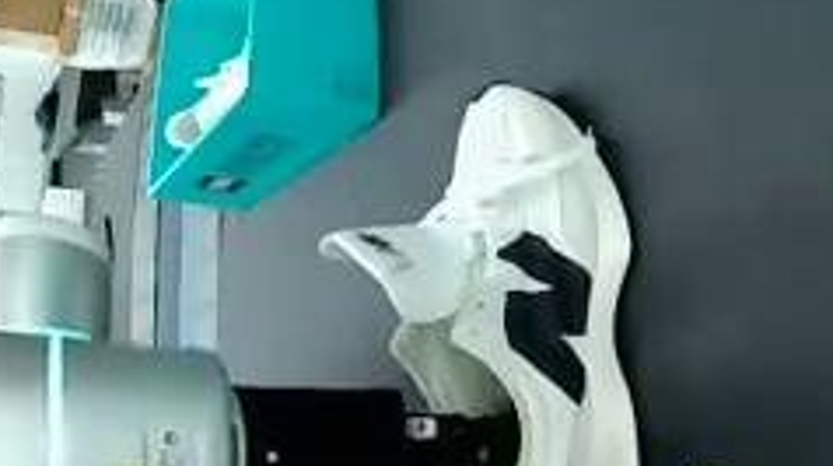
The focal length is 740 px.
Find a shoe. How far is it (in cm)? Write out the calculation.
Pixel: (505, 278)
Opposite edges: (401, 359), (623, 275)
Apparent size = √((623 − 401)² + (359 − 275)²) = 237 px
Real size ≈ 14.2 cm
Depth = focal length × real size / apparent size = 740 × 14.2 / 237 = 44.3 cm
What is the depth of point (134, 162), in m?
1.75
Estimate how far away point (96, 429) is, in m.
0.26
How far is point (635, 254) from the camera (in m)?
0.43
